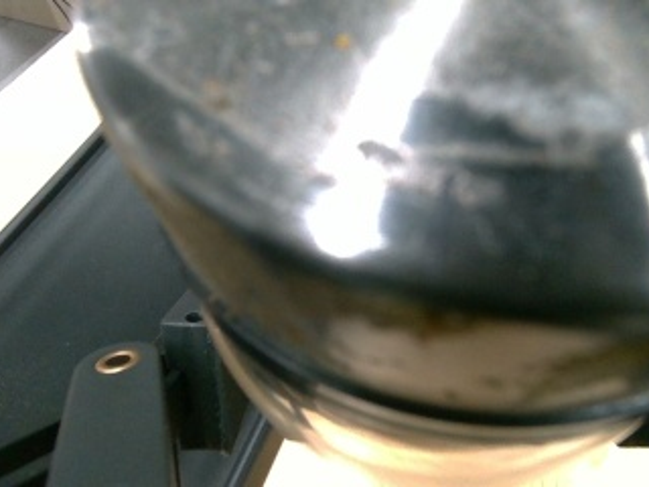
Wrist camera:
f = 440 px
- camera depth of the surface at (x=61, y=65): 338 mm.
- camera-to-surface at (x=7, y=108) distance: 319 mm.
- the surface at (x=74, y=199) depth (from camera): 278 mm.
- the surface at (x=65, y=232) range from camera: 266 mm.
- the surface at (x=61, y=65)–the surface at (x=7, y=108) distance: 50 mm.
